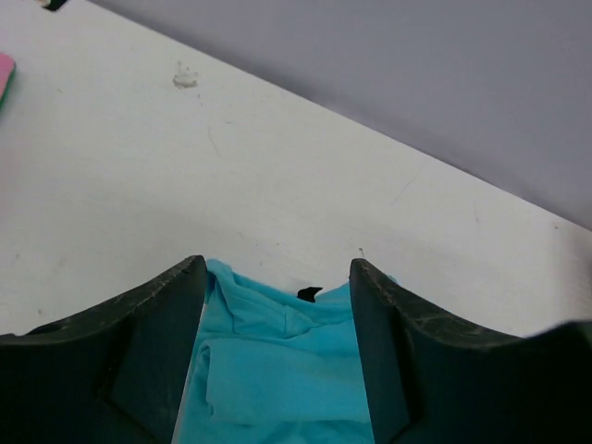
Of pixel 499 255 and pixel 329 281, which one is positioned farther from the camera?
pixel 499 255

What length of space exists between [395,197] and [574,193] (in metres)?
0.253

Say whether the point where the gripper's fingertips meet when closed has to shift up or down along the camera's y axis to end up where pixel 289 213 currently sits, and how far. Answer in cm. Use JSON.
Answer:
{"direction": "up", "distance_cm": 2.9}

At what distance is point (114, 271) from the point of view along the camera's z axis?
297 mm

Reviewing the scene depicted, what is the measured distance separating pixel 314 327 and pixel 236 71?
0.998 ft

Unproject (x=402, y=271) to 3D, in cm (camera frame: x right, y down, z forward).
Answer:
(12.0, 4.8, 38.2)

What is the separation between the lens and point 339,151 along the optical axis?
0.424 metres

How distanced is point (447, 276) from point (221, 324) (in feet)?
0.834

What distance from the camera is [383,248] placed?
387 mm

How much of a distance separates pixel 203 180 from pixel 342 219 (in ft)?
0.487

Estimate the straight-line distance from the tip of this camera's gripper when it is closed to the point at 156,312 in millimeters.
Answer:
59

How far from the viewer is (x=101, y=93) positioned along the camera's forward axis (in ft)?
1.185

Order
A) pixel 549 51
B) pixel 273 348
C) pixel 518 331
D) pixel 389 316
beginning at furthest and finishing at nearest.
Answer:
pixel 518 331 > pixel 549 51 > pixel 273 348 > pixel 389 316

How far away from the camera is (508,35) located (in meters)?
0.325

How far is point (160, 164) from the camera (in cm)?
34.9

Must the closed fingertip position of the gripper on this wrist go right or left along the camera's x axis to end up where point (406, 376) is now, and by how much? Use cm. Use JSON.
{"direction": "right", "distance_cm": 3.1}

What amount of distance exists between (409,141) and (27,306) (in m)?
0.437

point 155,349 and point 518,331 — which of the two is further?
point 518,331

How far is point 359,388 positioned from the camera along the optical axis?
0.283 meters

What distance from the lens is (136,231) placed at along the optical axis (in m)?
0.316

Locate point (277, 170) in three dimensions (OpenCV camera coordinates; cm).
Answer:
(-1.3, -5.8, 38.7)

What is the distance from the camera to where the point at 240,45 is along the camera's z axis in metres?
0.410

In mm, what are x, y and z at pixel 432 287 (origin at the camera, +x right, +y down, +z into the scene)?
(153, 66, 386)

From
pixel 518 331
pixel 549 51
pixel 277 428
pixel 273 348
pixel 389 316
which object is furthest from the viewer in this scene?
pixel 518 331

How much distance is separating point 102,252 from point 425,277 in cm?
31.5

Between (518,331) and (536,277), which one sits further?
(536,277)

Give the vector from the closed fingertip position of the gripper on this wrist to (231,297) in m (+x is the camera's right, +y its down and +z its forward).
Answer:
(-0.039, 0.039, 0.135)
